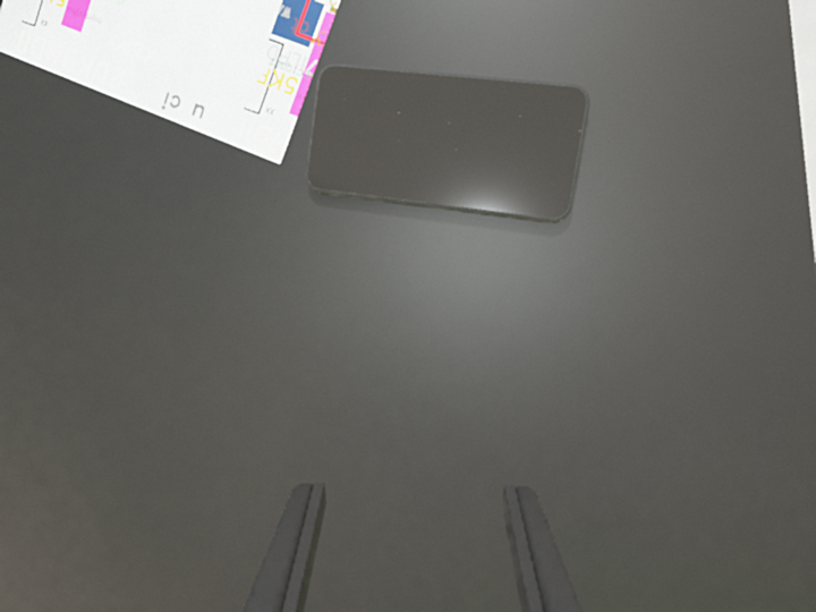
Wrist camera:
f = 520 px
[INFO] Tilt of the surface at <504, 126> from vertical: 90°
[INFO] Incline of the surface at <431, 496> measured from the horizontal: 0°
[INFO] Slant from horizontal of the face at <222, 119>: 0°
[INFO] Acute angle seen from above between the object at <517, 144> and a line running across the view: 8°
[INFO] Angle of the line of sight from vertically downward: 10°
